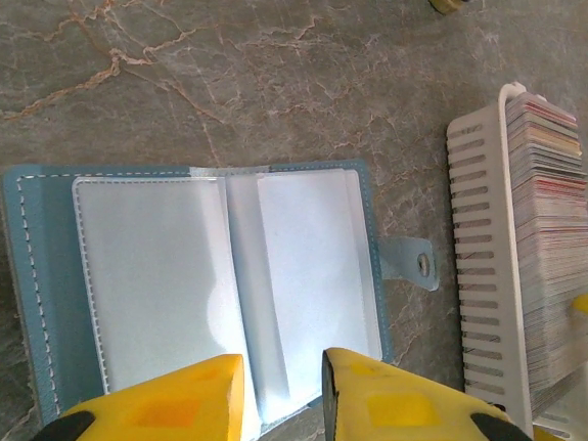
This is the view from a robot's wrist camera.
### Quick one: depth of the card holder located at (x=202, y=272)? A rough figure will do.
Roughly 14cm.

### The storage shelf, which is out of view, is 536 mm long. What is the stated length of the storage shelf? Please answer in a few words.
536 mm

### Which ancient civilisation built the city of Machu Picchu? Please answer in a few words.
The Inca civilisation

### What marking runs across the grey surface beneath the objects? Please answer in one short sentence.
Irregular brownish veins run across the grey surface.

### Camera distance of the grey marbled tabletop located at (x=213, y=68)? A rough figure will do.
Roughly 16cm.

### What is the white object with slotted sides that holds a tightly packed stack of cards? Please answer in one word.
Basket

### Depth check: which is nearer the camera, the surface at (x=58, y=196) or the long white slotted tray located at (x=483, y=263)?
The surface at (x=58, y=196).

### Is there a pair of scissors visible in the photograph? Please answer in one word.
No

### Next: the surface at (x=119, y=210) or the surface at (x=432, y=219), which is closer to the camera?
The surface at (x=119, y=210).

